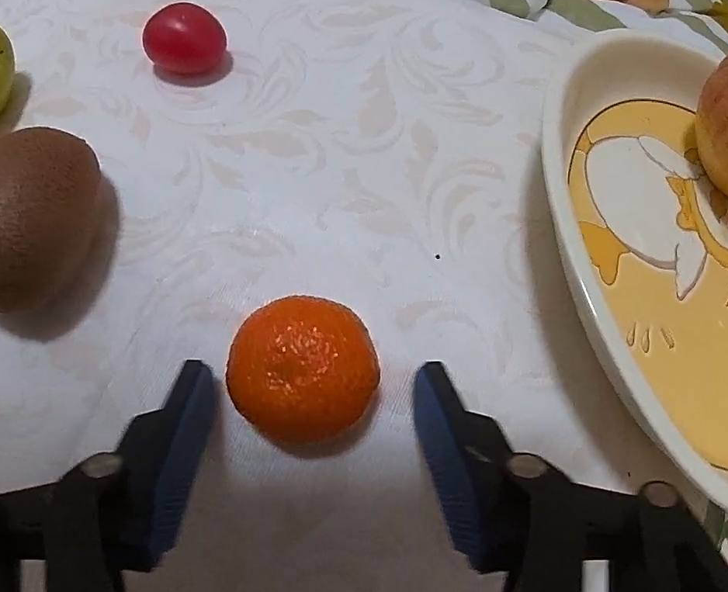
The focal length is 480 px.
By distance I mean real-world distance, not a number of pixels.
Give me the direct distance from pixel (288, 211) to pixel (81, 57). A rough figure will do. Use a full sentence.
The distance from pixel (288, 211) to pixel (81, 57) is 13 cm.
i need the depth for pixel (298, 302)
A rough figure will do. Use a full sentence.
Along the camera's viewing axis, pixel (298, 302) is 11 cm out.
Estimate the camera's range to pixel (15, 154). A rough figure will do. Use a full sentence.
Pixel (15, 154) sits 10 cm from the camera.
